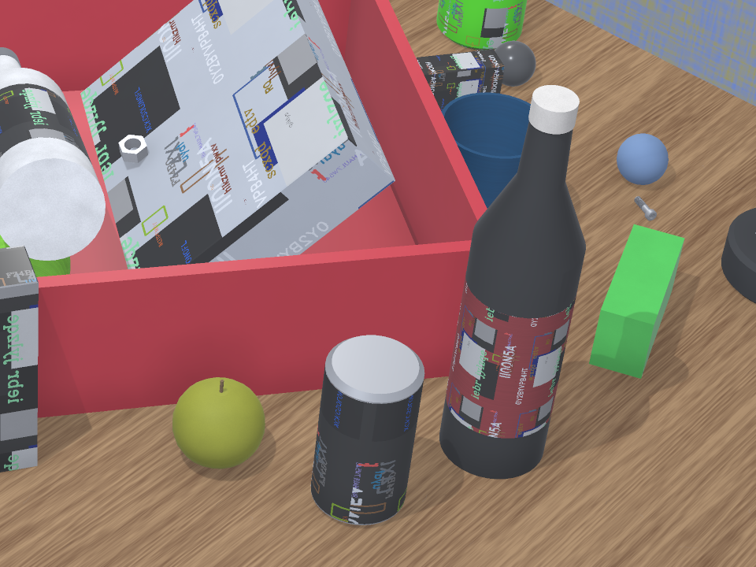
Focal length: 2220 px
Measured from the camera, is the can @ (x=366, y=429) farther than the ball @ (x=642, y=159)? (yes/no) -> No
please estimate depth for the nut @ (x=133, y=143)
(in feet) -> About 5.6 feet
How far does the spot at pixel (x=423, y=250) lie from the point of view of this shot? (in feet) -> About 5.1 feet
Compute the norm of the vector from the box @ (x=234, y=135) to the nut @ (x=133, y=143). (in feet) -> About 0.3 feet
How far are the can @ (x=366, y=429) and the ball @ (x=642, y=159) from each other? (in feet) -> About 1.6 feet
